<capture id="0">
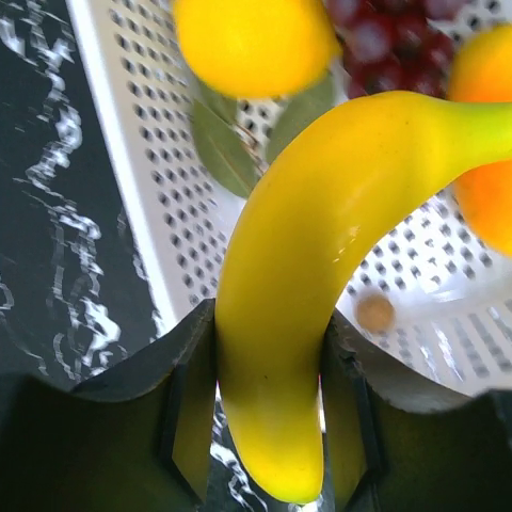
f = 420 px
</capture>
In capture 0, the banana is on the right.
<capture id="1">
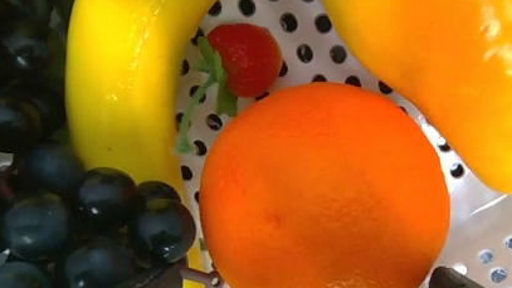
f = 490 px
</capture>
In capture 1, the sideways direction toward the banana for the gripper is left.
